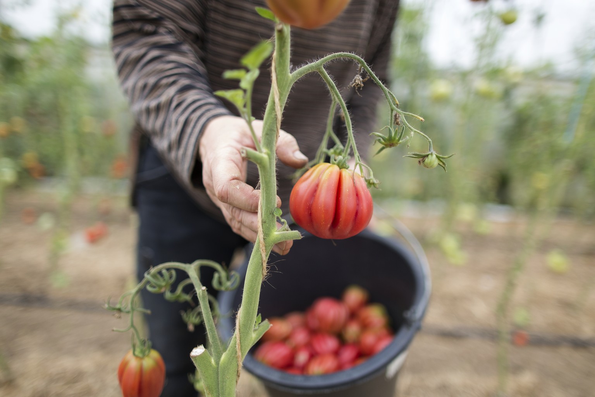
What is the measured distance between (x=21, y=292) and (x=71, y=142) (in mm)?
691

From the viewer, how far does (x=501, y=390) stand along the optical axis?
3.68 feet

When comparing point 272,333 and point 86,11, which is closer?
point 272,333

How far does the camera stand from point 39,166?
243 cm

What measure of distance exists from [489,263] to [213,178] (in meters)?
1.99

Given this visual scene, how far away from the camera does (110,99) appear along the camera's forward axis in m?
2.63

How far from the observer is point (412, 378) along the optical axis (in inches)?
47.5

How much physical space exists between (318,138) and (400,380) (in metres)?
0.85

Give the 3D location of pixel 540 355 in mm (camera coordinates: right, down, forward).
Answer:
(880, 568, 1320)

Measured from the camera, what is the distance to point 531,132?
5.21 ft

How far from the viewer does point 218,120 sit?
0.46 metres

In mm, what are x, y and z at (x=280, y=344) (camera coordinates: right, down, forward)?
(-44, 379, 945)

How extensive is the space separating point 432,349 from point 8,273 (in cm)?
187

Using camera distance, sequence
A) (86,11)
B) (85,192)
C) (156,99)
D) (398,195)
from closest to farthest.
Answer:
(156,99)
(86,11)
(398,195)
(85,192)

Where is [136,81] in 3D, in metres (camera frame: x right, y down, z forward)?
(-0.26, -0.19, 0.58)

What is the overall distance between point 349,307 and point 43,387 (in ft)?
2.67

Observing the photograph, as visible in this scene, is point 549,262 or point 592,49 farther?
point 549,262

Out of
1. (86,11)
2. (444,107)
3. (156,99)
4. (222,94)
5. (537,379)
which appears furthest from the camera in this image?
(444,107)

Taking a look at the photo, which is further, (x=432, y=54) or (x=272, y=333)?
(x=432, y=54)

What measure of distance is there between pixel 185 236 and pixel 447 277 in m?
1.45

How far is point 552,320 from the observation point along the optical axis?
1.49 m

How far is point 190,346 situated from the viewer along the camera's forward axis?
34.3 inches

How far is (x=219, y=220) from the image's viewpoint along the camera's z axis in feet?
2.81
